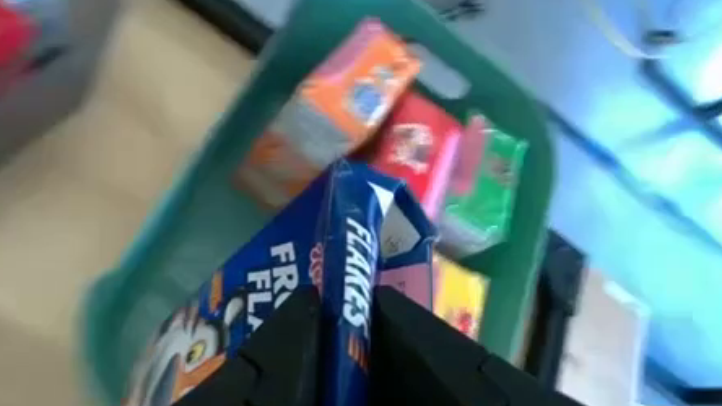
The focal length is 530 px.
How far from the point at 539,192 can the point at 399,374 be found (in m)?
0.276

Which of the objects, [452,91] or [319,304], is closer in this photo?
[319,304]

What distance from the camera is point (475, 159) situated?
288mm

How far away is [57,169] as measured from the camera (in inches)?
11.64

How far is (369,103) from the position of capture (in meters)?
0.264

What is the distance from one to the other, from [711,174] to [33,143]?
2725 mm

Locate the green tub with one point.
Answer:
(192, 198)

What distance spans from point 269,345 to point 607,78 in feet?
8.083

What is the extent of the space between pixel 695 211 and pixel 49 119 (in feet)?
8.178

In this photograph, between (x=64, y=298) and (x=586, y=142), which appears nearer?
(x=64, y=298)

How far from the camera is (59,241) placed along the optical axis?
0.284m

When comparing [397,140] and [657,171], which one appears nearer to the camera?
[397,140]

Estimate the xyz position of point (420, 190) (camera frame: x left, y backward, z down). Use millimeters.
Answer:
(-27, -258, -6)

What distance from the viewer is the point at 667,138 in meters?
2.351

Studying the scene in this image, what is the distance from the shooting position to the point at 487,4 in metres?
2.020

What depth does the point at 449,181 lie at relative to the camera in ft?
0.894

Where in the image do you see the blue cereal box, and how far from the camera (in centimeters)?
(355, 280), 9.5 centimeters

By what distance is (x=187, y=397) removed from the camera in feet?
0.198

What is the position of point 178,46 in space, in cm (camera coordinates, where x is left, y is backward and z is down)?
(13.0, -36.5, -11.1)
